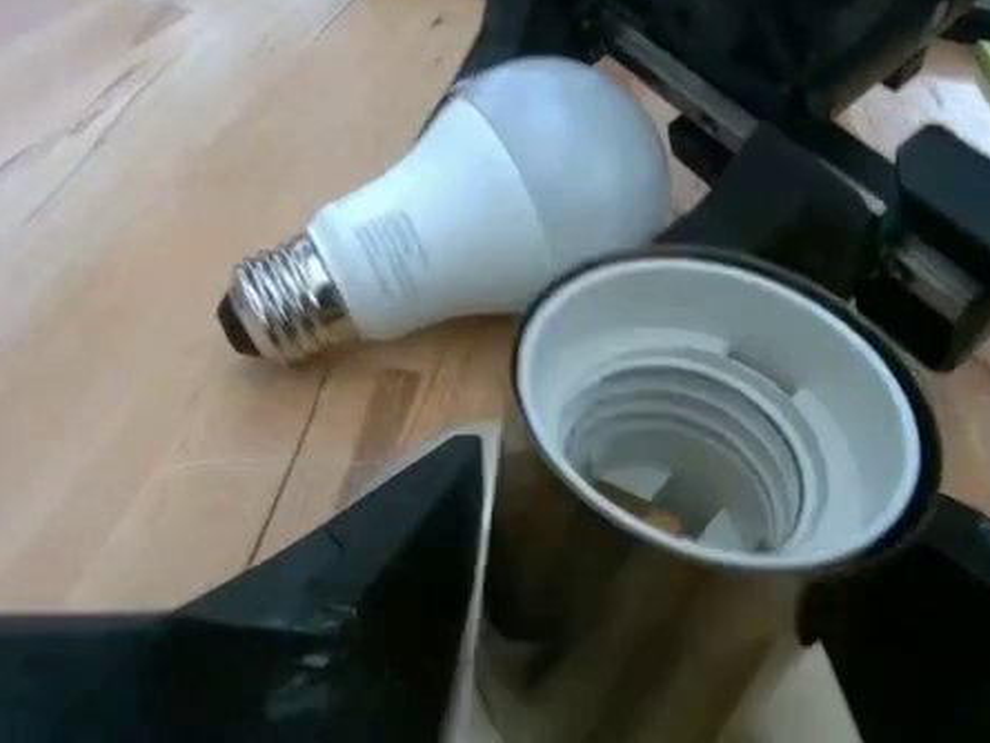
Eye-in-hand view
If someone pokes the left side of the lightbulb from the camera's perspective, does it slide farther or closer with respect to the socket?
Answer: closer
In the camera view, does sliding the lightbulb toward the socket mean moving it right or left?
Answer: right
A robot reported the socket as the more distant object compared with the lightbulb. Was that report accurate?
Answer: no
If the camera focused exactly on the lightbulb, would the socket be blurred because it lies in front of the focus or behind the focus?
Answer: in front of the focus
